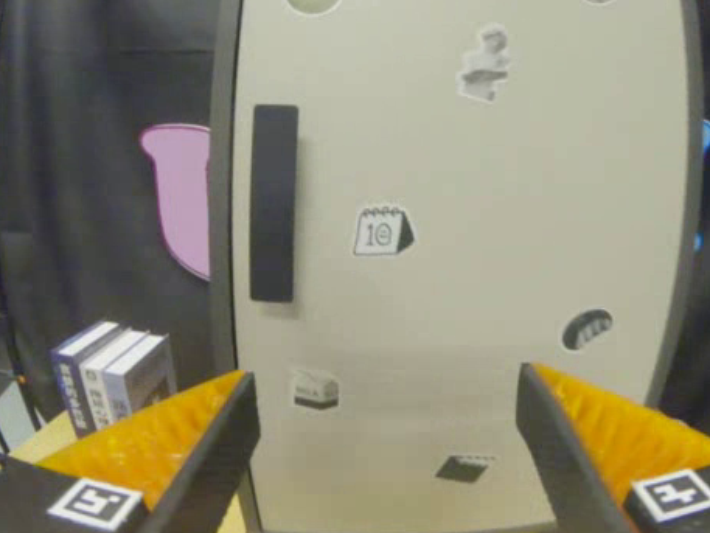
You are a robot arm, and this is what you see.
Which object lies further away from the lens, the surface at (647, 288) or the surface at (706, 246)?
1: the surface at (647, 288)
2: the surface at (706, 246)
2
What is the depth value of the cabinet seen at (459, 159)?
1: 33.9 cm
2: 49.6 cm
1
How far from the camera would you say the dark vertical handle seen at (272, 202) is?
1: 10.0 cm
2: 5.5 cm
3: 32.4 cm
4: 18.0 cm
3
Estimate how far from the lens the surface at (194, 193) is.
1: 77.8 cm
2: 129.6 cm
1
